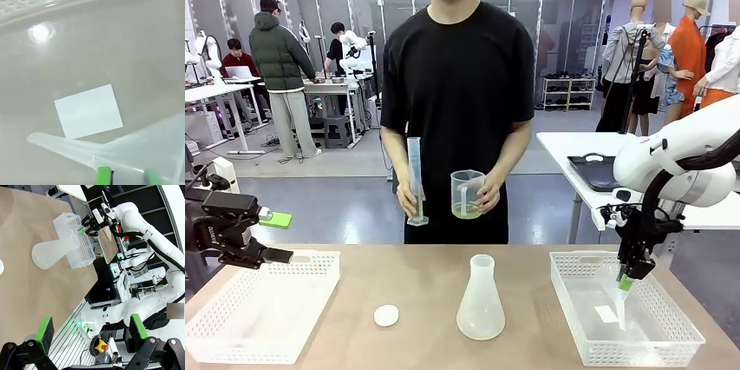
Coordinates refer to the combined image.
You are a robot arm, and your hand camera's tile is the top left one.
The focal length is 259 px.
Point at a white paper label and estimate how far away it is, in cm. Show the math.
Position in the image: (88, 110)
Endpoints: (60, 122), (117, 105)
Size in pixels = sqrt((117 - 60)^2 + (122 - 105)^2) = 59 px
True size ≈ 5.1 cm
Distance from the camera = focal length * true size / size in pixels = 259 * 5.1 / 59 = 22.4 cm
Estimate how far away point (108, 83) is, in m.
0.205
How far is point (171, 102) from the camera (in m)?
0.201
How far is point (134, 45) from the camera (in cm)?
19.6
